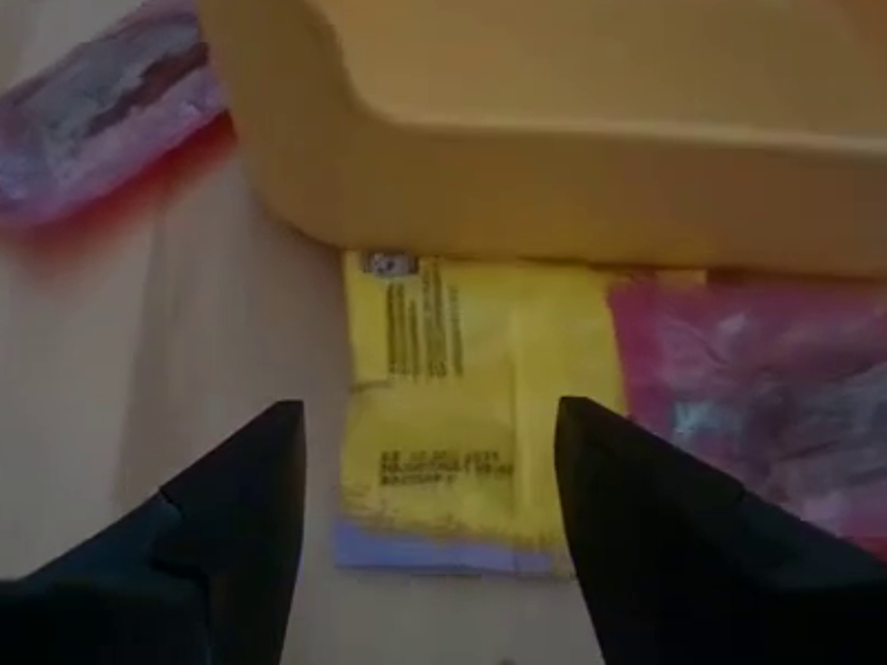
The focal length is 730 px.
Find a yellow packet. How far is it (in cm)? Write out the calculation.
Position in the image: (462, 408)
Edges: (470, 573), (486, 263)
Span in the image = √((486 − 470)² + (573 − 263)²) = 310 px
True span ≈ 6.4 cm
Distance = focal length × true span ÷ span in the image = 730 × 6.4 ÷ 310 = 15.1 cm
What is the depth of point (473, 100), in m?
0.20
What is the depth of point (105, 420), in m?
0.14
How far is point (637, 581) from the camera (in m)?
0.08
